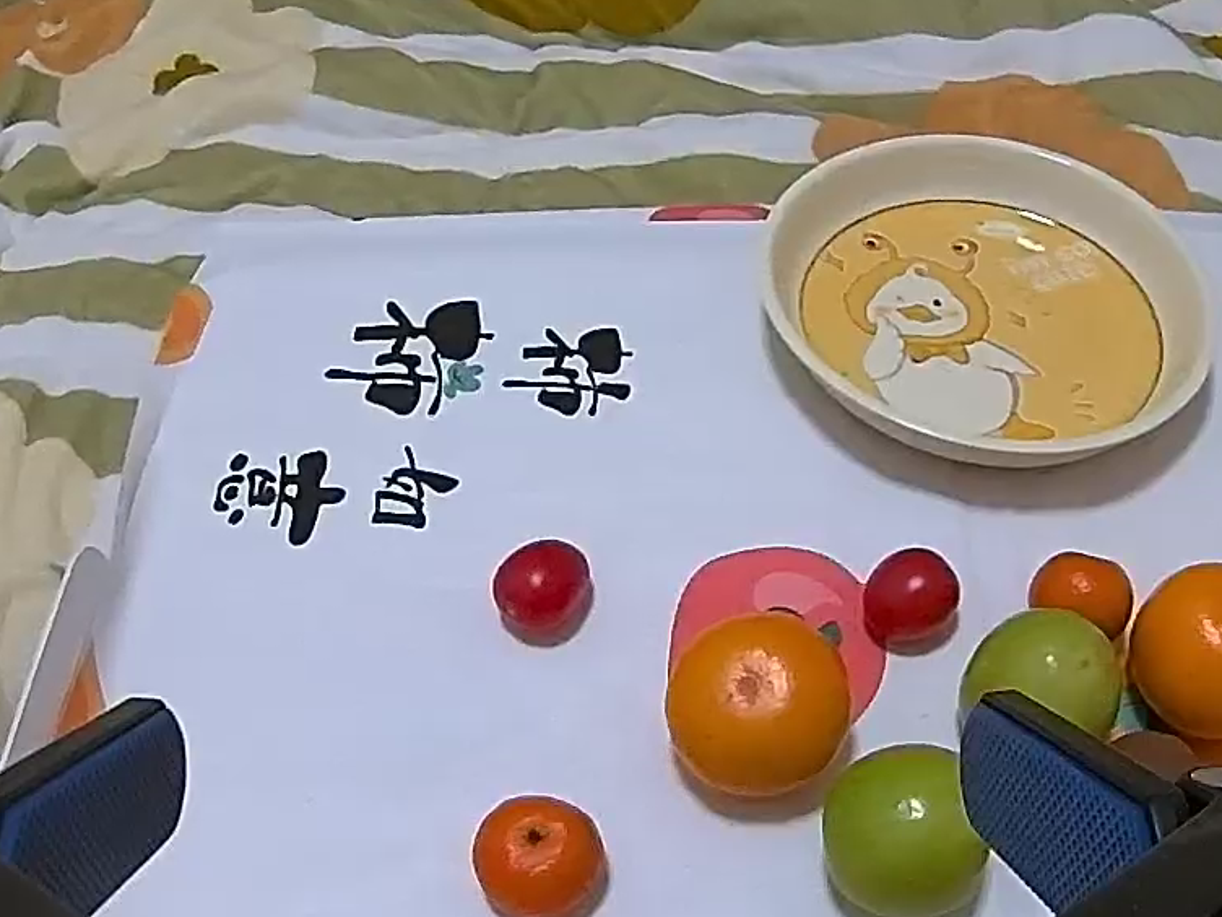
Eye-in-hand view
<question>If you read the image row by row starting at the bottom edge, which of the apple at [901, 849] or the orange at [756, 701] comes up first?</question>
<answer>The apple</answer>
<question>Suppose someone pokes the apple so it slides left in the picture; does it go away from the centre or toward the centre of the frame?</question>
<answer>Toward the centre</answer>
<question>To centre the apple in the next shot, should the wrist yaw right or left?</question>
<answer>Right</answer>
